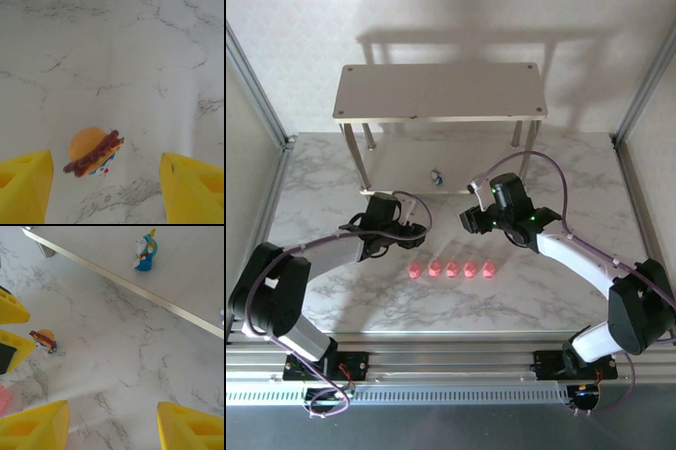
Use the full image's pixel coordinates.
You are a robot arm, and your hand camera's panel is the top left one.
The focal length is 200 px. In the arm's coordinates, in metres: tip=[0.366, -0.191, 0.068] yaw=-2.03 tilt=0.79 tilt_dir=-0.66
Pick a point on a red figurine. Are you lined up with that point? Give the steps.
Red figurine: pixel (93, 152)
Spot straight below the gripper: (103, 161)
Error right in the picture ≈ -0.005 m
Error up in the picture ≈ 0.004 m
Picture right, in the arm's axes = (cos(yaw), sin(yaw)) = (cos(-2.03), sin(-2.03)) = (-0.443, -0.896)
Picture up, in the arm's axes = (-sin(yaw), cos(yaw)) = (0.896, -0.443)
Move = error right * picture right + error up * picture up = -0.005 * (-0.443, -0.896) + 0.004 * (0.896, -0.443) = (0.006, 0.003) m
Target = tip + move = (0.366, -0.191) + (0.006, 0.003) = (0.372, -0.188) m
Length of the move = sqrt(0.006^2 + 0.003^2) = 0.007 m
Lined up (within 0.02 m)? 0.007 < 0.02, so yes
